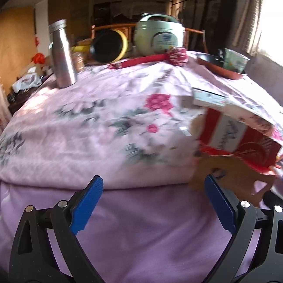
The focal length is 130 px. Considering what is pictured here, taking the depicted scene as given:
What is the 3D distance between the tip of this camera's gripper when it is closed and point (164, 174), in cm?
2.9

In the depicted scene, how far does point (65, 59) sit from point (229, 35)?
1754 millimetres

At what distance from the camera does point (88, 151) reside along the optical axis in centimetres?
18.1

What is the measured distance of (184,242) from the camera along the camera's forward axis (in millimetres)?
105

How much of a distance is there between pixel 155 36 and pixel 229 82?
33.0cm

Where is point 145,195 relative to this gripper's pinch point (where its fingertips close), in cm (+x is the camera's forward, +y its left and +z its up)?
(1.5, 0.8, -3.0)

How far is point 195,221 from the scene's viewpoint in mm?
121

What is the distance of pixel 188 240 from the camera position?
106 millimetres

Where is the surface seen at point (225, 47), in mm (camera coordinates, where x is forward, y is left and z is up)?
(1125, -1020, 1202)

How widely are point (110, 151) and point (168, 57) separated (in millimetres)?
430

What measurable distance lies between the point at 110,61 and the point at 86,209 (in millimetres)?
518

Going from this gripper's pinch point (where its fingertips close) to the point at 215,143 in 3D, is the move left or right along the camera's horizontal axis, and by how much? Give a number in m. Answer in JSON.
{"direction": "right", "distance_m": 0.066}

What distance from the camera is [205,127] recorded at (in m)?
0.129

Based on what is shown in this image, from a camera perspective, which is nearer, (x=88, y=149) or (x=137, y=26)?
(x=88, y=149)

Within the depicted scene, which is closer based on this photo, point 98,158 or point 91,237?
point 91,237

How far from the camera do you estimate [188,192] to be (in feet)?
0.476

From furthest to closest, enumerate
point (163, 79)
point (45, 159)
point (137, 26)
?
point (137, 26)
point (163, 79)
point (45, 159)

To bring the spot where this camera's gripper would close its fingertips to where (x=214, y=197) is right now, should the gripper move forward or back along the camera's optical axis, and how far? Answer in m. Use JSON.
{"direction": "back", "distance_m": 0.047}

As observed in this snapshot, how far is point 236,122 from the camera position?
10.8 cm

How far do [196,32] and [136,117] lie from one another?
1362 millimetres

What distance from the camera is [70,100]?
27.1 centimetres

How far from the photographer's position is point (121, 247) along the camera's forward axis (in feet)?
0.349

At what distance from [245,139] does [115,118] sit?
19.5cm

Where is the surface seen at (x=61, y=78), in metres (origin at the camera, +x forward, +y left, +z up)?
(0.319, 0.244, 0.185)

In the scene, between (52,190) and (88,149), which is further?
(88,149)

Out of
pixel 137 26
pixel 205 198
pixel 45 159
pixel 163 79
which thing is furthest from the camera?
pixel 137 26

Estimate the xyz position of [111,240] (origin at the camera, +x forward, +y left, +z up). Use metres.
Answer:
(0.112, 0.034, -0.104)
